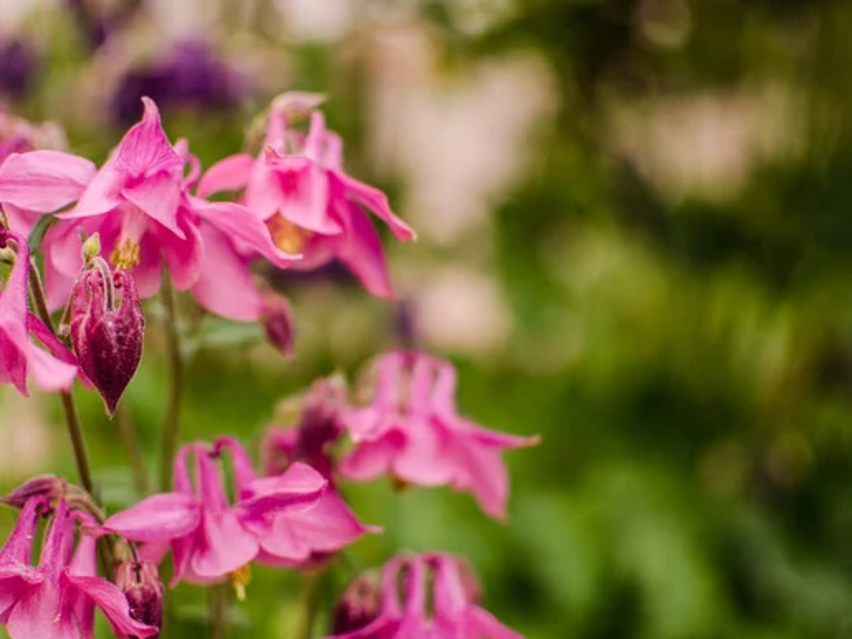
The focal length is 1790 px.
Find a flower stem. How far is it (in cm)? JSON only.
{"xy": [63, 394], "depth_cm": 28.5}
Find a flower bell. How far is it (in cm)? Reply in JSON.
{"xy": [106, 326], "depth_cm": 26.9}
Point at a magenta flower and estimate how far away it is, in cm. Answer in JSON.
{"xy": [138, 221], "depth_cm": 29.2}
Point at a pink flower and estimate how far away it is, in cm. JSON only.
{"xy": [38, 588], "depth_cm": 27.4}
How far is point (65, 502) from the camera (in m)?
0.283
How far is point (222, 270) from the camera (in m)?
0.306
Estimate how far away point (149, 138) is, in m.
0.283
